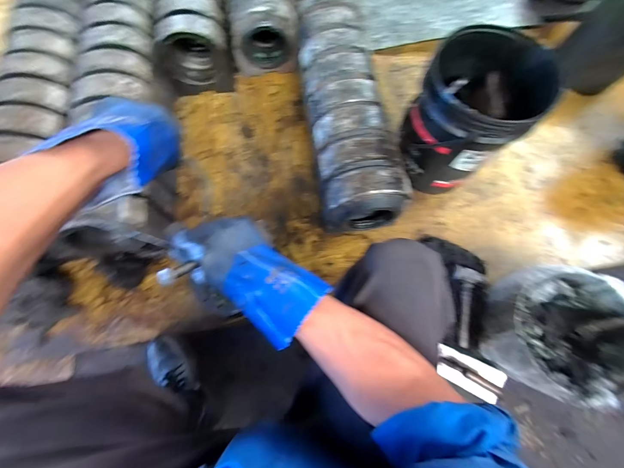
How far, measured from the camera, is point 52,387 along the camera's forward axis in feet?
1.38

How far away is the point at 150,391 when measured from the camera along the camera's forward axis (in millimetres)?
595

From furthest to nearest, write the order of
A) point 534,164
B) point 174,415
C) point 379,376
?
point 534,164
point 174,415
point 379,376

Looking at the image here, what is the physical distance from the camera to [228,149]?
1005 millimetres

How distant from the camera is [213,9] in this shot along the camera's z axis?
1.00 m

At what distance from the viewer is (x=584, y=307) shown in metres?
0.74

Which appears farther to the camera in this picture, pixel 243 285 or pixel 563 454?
pixel 563 454

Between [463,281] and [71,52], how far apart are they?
1.44m

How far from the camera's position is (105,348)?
2.551 ft

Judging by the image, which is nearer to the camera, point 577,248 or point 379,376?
point 379,376

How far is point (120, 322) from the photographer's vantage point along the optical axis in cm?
80.6

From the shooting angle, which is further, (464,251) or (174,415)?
(464,251)

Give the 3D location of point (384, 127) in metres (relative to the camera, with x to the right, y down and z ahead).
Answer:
(0.208, -0.305, 0.792)

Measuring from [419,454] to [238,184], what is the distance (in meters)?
0.88

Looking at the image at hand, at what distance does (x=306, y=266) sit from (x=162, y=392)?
46.8 centimetres

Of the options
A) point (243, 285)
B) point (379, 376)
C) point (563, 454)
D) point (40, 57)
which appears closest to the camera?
point (379, 376)

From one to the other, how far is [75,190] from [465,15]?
177.2 centimetres

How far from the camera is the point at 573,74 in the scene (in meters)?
1.21

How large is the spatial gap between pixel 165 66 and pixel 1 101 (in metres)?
0.46

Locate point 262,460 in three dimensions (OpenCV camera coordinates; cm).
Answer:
(-5.8, 26.5, 32.5)

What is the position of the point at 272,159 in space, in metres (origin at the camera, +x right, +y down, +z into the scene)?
(-0.142, -0.272, 1.001)

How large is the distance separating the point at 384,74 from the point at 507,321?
1028mm

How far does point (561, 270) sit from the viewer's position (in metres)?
0.68
